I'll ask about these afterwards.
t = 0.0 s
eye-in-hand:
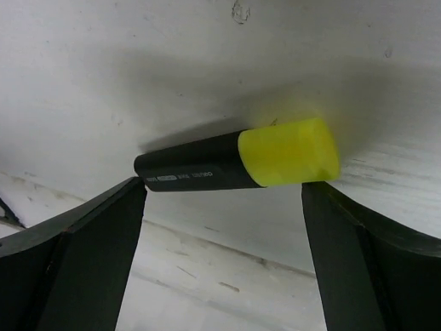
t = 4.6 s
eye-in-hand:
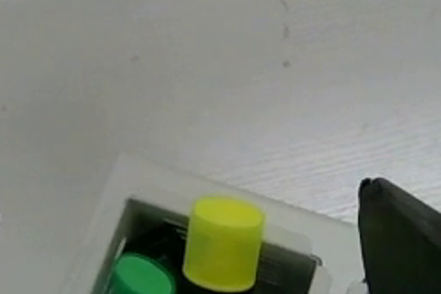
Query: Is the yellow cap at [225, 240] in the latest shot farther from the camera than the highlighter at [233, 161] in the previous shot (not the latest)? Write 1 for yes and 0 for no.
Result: 1
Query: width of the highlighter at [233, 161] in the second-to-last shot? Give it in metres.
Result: 0.024
